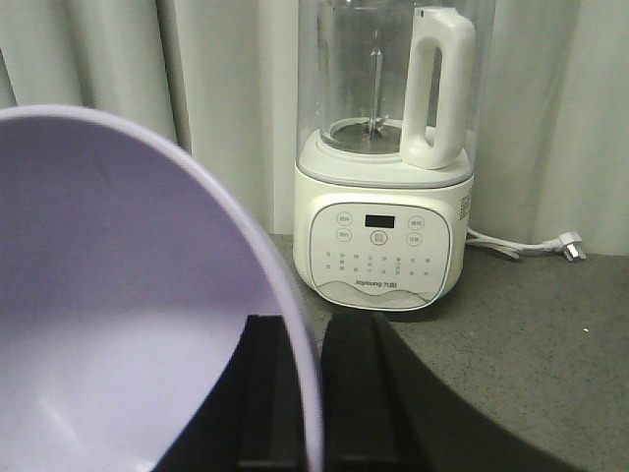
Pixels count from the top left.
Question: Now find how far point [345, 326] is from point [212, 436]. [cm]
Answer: It comes to 4.3 cm.

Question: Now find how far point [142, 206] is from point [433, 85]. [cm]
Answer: It comes to 42.5 cm.

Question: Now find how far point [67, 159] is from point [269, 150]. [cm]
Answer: It comes to 57.7 cm.

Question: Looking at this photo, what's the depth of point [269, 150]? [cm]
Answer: Maybe 69.9 cm.

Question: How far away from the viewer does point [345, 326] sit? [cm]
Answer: The depth is 10.7 cm.

